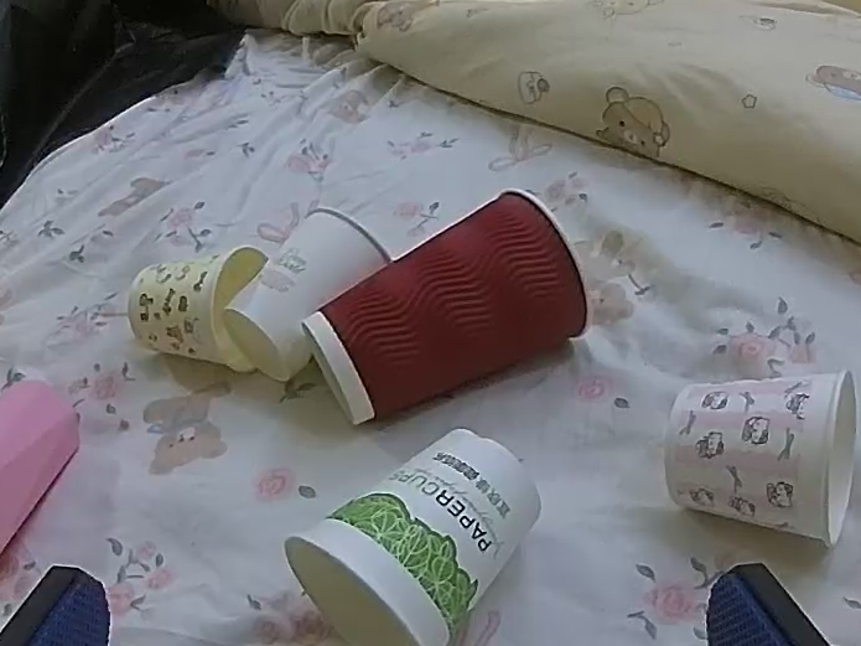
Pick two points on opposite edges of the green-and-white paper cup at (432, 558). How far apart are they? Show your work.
Actual size ≈ 5.8 cm
Edge pixels: (381, 481), (470, 614)
Size in the image = √((470 − 381)² + (614 − 481)²) = 160 px
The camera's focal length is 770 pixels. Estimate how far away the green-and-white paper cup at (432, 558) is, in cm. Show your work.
Depth = focal length × actual size ÷ size in the image = 770 × 5.8 ÷ 160 = 27.9 cm
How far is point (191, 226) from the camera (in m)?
0.546
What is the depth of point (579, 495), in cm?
32.9
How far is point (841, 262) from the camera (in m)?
0.381
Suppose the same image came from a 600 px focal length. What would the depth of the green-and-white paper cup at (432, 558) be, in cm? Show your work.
Depth = focal length × actual size ÷ size in the image = 600 × 5.8 ÷ 160 = 21.8 cm
